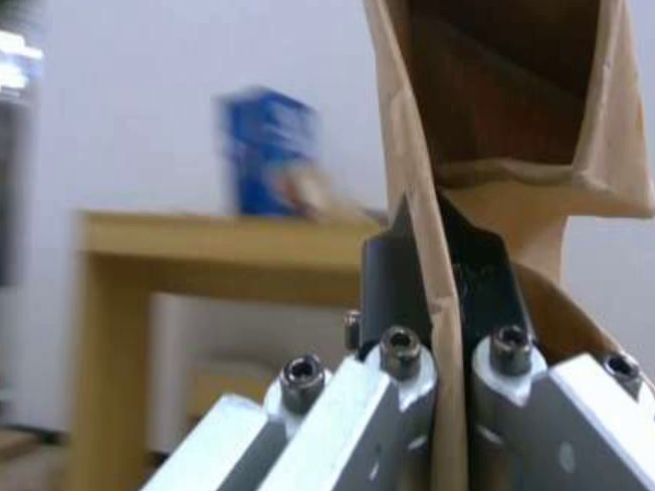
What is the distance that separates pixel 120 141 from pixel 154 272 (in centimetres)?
54.6

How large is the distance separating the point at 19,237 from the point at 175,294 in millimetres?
873

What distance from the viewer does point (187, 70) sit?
2.111m

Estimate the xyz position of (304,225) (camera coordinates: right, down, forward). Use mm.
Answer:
(-62, -45, 1485)

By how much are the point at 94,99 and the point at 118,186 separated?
1.047 ft

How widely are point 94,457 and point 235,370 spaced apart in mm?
506

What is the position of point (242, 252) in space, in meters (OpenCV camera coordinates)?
(-0.254, 0.016, 1.553)

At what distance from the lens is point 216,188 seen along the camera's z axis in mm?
2068

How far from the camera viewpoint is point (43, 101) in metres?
2.432

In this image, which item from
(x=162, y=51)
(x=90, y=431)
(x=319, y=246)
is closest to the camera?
(x=319, y=246)

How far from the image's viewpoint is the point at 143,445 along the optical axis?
78.20 inches

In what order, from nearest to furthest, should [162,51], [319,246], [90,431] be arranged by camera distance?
1. [319,246]
2. [90,431]
3. [162,51]

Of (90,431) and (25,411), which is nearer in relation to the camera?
(90,431)

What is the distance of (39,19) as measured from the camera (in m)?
2.441

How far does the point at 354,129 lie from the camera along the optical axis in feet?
5.957

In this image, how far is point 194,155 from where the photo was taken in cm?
212.1

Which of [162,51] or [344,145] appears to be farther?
[162,51]

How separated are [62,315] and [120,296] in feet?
2.242

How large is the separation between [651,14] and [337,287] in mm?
1280

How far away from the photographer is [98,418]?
1.798 m

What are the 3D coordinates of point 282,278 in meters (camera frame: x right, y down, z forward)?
(-0.163, 0.095, 1.919)

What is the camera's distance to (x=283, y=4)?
75.76 inches

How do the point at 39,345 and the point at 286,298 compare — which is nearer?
the point at 286,298
